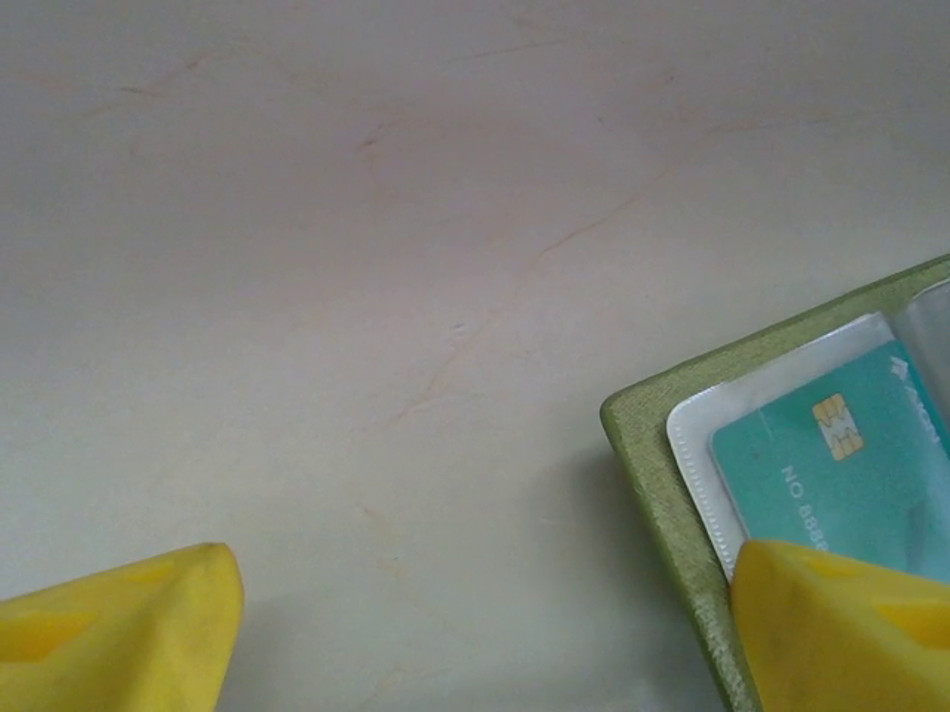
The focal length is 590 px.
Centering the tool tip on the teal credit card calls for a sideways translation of 2.6in right.
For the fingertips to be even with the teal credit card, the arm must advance 0.8in.
